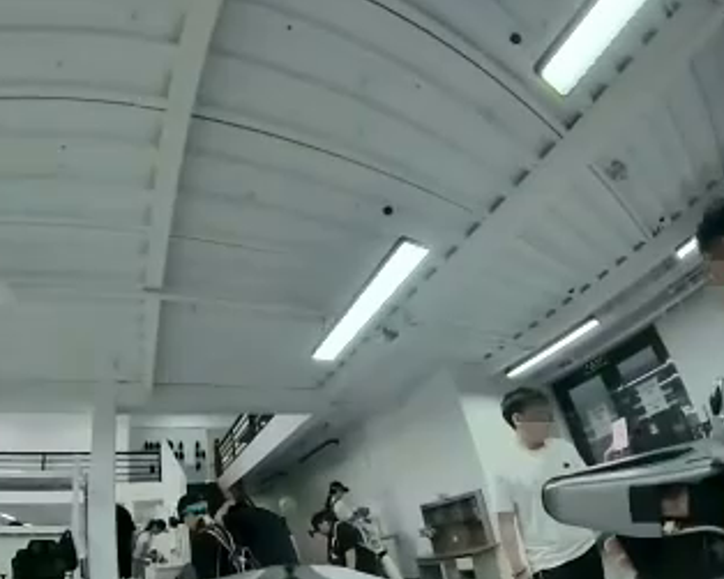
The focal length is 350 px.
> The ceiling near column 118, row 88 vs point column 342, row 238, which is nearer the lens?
ceiling near column 118, row 88
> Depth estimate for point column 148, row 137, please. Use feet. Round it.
5
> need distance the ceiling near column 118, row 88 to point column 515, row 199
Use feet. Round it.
8
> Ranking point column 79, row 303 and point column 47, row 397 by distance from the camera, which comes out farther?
point column 47, row 397
